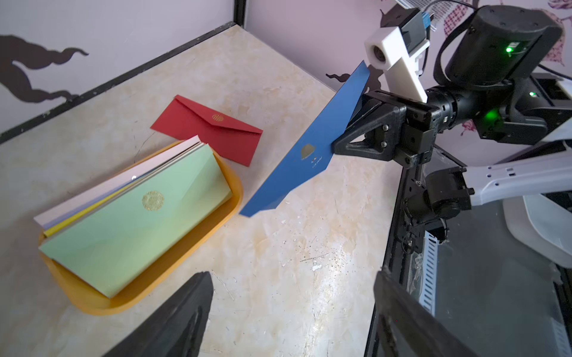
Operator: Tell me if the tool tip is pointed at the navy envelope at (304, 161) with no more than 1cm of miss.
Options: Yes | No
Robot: No
